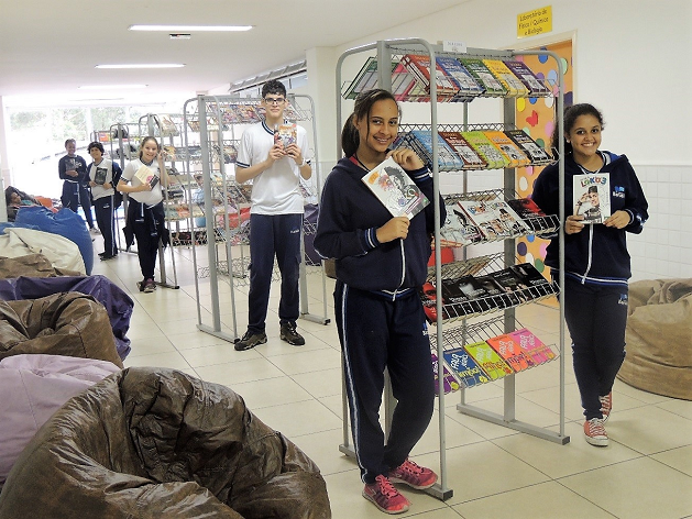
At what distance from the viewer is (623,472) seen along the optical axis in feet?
9.89

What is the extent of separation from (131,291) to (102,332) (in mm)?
4172

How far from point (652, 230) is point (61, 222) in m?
5.22

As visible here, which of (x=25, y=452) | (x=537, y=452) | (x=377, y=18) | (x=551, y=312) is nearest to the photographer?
(x=25, y=452)

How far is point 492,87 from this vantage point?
2907 mm

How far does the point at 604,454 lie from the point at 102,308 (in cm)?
246

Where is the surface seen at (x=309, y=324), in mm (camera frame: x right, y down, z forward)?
(-295, 532, 5789)

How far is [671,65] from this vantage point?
4.60 m

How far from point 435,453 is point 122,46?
7.01 meters

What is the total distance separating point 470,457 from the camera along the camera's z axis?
3.22 meters

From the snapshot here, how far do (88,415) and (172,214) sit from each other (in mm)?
5527

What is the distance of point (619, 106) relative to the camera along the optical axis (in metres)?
5.06

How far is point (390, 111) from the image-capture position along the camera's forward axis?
259 cm

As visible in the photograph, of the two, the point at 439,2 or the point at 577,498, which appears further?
the point at 439,2

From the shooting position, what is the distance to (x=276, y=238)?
16.4 ft

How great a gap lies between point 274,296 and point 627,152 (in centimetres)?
350

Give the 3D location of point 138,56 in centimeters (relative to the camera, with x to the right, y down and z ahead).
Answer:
(-276, -269, 945)

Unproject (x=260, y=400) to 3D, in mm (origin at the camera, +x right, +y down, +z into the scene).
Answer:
(-485, 799, 4027)

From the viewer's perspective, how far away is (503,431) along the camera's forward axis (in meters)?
3.49

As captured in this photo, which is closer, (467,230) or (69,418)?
(69,418)

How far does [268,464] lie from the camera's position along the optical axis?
2199 millimetres

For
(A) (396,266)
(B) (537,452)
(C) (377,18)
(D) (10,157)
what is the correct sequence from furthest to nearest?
(D) (10,157), (C) (377,18), (B) (537,452), (A) (396,266)

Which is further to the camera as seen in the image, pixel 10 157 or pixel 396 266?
pixel 10 157
